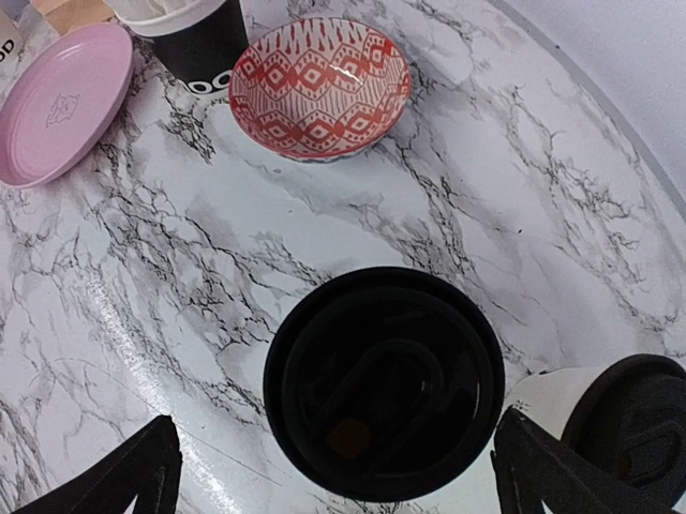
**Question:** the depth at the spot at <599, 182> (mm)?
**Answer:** 250 mm

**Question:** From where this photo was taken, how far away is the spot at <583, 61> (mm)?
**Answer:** 277 mm

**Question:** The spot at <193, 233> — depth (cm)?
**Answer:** 25.8 cm

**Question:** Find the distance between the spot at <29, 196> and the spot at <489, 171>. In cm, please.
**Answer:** 42.0 cm

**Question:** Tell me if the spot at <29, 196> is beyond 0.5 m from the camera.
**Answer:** no

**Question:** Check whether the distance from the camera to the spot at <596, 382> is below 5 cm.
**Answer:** no

